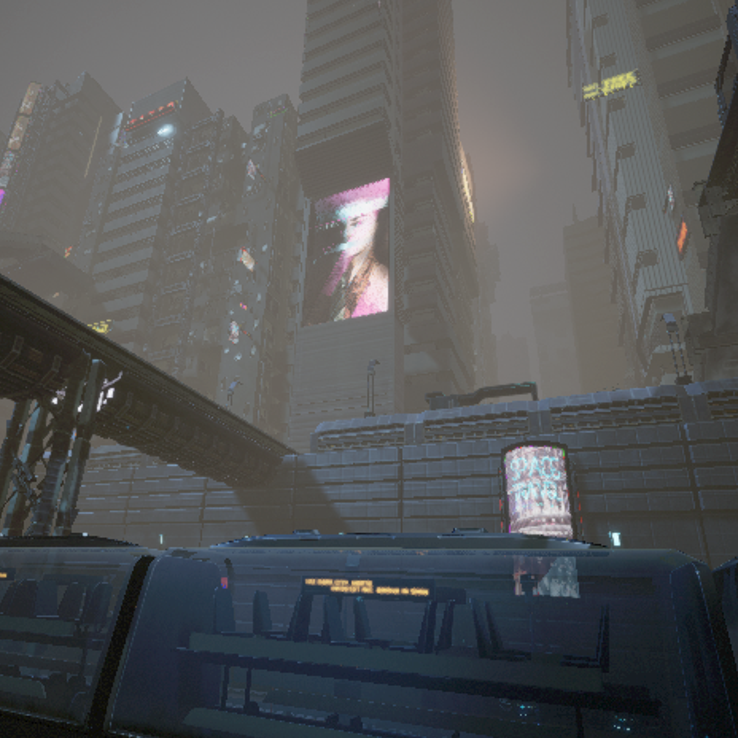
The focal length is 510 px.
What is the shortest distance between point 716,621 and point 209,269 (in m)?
56.4

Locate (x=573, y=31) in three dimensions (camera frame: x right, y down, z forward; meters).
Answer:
(27.72, -46.35, 78.94)

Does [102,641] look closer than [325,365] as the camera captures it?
Yes

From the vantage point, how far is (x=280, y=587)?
24824mm

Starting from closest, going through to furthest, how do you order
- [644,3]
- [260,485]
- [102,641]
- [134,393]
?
1. [102,641]
2. [134,393]
3. [260,485]
4. [644,3]

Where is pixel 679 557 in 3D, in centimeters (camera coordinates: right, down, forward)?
(1195, 742, 2037)

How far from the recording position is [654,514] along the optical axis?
21.3 metres

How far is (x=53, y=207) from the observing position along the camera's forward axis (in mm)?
74005

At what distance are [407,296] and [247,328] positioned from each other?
16049 mm

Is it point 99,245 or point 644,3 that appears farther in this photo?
point 99,245

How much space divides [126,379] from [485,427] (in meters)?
16.5

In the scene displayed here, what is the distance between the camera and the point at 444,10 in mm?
69407

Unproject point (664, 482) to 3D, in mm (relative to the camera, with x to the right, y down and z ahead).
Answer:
(11812, 4727, 21501)

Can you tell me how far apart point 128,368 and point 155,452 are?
4947 mm

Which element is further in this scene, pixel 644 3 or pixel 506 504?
pixel 644 3

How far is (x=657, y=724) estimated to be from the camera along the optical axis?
53.4 ft

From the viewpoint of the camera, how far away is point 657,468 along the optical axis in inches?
866

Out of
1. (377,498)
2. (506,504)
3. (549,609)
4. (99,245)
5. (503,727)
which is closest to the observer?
(503,727)

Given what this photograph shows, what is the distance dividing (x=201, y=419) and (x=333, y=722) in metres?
16.0

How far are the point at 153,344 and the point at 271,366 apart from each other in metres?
13.3

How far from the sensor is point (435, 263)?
4756 centimetres

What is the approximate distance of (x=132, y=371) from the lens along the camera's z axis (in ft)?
61.3

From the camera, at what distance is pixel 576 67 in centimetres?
7958
